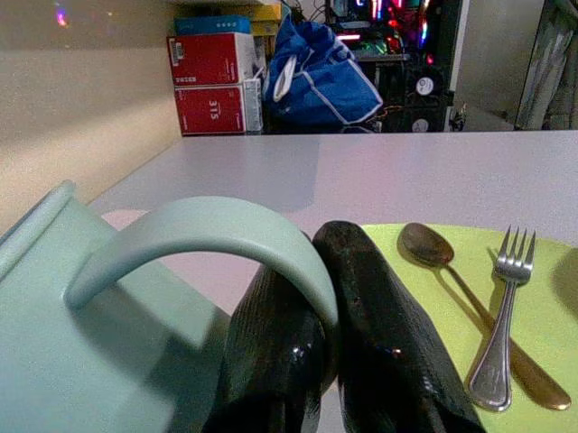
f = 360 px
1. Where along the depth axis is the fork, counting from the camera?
220mm.
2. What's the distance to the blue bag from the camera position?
866mm.
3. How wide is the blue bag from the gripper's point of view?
267mm.
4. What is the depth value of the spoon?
282mm.
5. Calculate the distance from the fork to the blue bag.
770mm.
